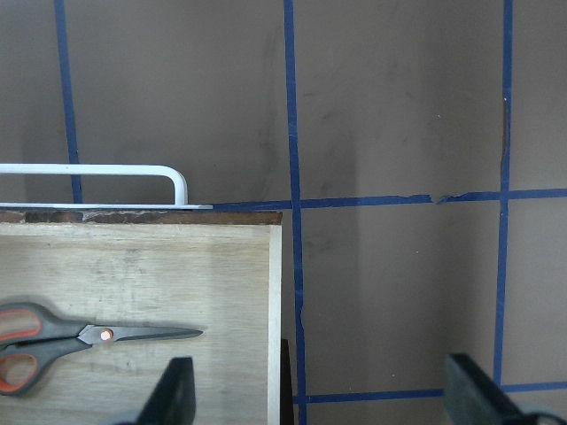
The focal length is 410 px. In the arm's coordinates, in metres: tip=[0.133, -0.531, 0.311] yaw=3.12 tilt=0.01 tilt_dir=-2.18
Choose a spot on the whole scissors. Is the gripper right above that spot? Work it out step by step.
Whole scissors: pixel (98, 340)
Going straight down, the gripper lands at: (294, 241)
Error right in the image ~ -0.175 m
Error up in the image ~ -0.065 m
Image right, in the arm's axes = (cos(yaw), sin(yaw)) = (cos(3.12), sin(3.12)) = (-1.000, 0.022)
Image up, in the arm's axes = (-sin(yaw), cos(yaw)) = (-0.022, -1.000)
Move = error right * image right + error up * image up = -0.175 * (-1.000, 0.022) + (-0.065) * (-0.022, -1.000) = (0.176, 0.061) m
Target = tip + move = (0.133, -0.531) + (0.176, 0.061) = (0.309, -0.470) m
Length of the move = sqrt(0.176**2 + 0.061**2) = 0.186 m
Lined up (within 0.02 m)? 0.186 >= 0.02, so no
